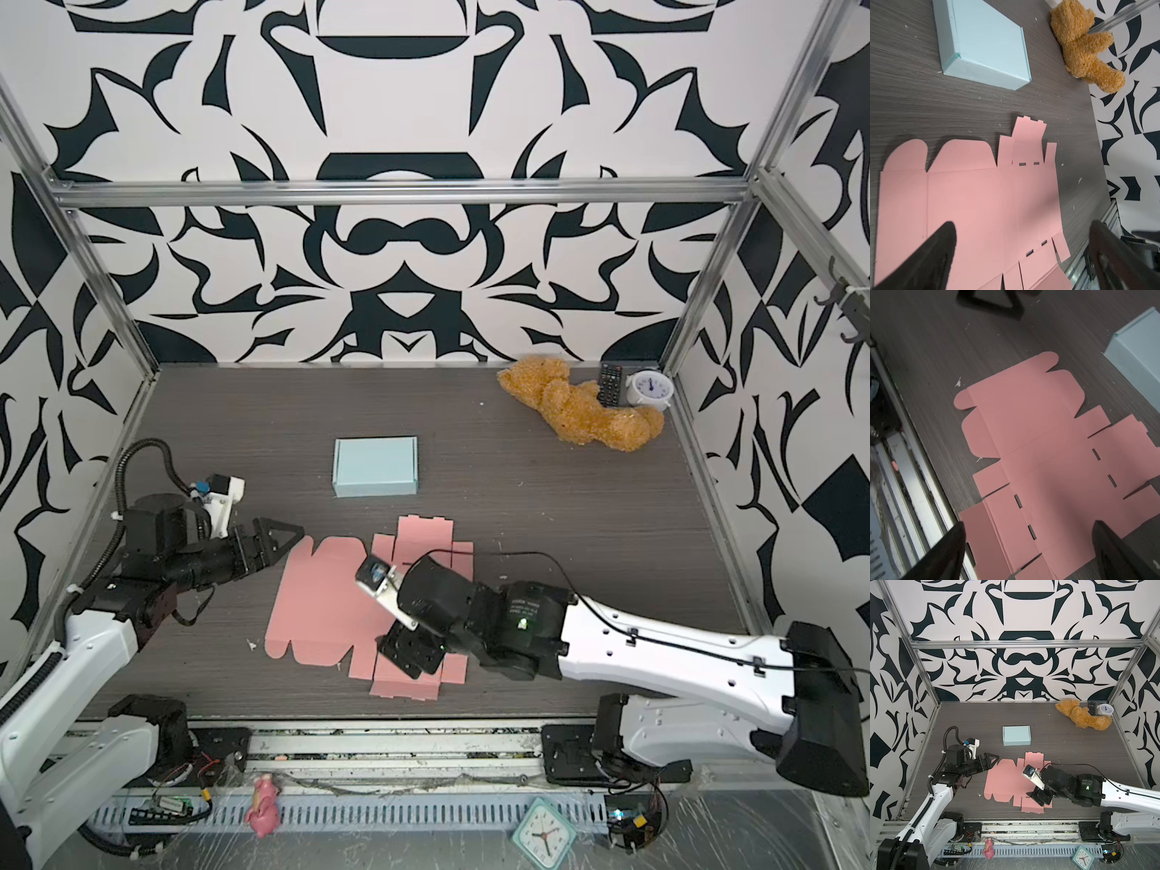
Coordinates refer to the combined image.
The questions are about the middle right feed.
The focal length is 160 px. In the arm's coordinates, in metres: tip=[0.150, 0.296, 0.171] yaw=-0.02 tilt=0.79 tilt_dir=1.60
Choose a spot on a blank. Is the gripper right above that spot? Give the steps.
Blank: at (1048, 440)
Going straight down, the gripper lands at: (1034, 507)
Error right in the picture: about 0.024 m
Error up in the picture: about 0.099 m
Picture right, in the arm's axes = (cos(yaw), sin(yaw)) = (cos(-0.02), sin(-0.02)) = (1.000, -0.020)
Picture up, in the arm's axes = (-sin(yaw), cos(yaw)) = (0.020, 1.000)
Move = error right * picture right + error up * picture up = 0.024 * (1.000, -0.020) + 0.099 * (0.020, 1.000) = (0.026, 0.099) m
Goal = tip + move = (0.150, 0.296) + (0.026, 0.099) = (0.176, 0.395) m
Length of the move = sqrt(0.026^2 + 0.099^2) = 0.102 m
Lined up (within 0.02 m)? 0.102 >= 0.02, so no
